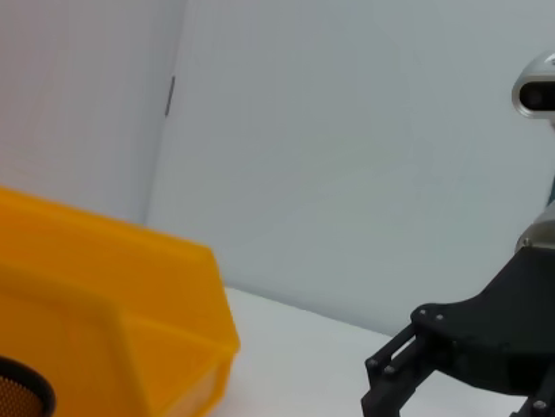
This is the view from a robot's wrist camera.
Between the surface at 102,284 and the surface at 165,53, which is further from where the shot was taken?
the surface at 165,53
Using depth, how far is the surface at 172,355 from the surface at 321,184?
340 millimeters
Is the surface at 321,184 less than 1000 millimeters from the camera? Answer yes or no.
yes
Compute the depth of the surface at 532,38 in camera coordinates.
774 millimeters
